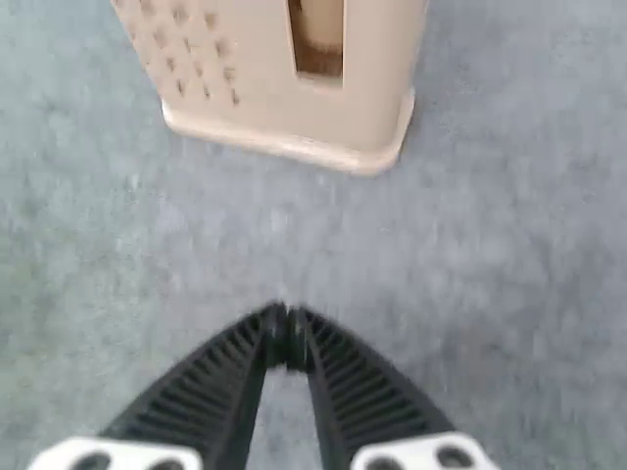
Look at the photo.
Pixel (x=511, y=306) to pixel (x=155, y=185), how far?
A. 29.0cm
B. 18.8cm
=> B
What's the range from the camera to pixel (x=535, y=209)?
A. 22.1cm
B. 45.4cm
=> A
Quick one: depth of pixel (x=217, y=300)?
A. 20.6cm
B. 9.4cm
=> A
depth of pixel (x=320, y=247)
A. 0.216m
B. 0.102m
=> A
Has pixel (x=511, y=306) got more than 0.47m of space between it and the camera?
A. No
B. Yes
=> A
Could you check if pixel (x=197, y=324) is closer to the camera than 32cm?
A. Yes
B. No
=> A
